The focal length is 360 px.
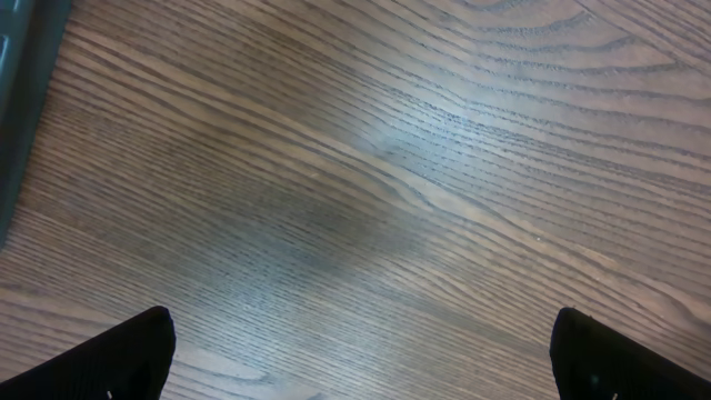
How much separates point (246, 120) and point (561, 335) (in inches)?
7.18

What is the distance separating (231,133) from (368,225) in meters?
0.10

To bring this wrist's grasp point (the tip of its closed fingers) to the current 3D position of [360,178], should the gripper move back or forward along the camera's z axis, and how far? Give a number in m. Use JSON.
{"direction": "forward", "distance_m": 0.120}

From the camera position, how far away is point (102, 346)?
0.07 m

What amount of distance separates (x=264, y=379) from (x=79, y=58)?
0.22m

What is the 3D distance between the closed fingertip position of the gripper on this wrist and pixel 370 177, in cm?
13.0

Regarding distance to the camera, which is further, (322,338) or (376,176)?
(322,338)

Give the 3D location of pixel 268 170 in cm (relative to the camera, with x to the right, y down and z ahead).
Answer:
(-5.2, -1.8, 21.3)

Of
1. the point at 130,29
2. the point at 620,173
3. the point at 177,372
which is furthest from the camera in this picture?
the point at 177,372

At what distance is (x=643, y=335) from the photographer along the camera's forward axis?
0.25 metres

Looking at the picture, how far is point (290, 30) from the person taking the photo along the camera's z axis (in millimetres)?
196

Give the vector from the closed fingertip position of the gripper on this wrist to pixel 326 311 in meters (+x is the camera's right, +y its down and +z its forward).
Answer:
(-0.019, 0.038, 0.138)

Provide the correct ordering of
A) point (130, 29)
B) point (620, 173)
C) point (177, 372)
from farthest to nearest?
point (177, 372) → point (620, 173) → point (130, 29)

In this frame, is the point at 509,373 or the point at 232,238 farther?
the point at 509,373

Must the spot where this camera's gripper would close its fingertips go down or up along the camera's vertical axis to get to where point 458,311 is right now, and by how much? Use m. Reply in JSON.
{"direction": "down", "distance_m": 0.039}

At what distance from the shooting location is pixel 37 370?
62 mm

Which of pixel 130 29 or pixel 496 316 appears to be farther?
pixel 496 316

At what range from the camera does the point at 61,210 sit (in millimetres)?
214

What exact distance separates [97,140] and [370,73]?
0.530 feet

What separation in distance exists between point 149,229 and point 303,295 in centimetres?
10.3

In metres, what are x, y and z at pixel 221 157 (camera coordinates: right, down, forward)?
(-0.079, -0.026, 0.210)

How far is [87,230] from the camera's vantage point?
217 mm

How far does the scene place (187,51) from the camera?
197mm

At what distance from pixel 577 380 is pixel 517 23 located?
0.616ft

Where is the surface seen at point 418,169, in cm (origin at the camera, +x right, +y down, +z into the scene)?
(3.6, -1.9, 21.5)

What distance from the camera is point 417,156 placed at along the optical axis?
21.4 centimetres

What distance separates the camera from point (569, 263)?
0.760 feet
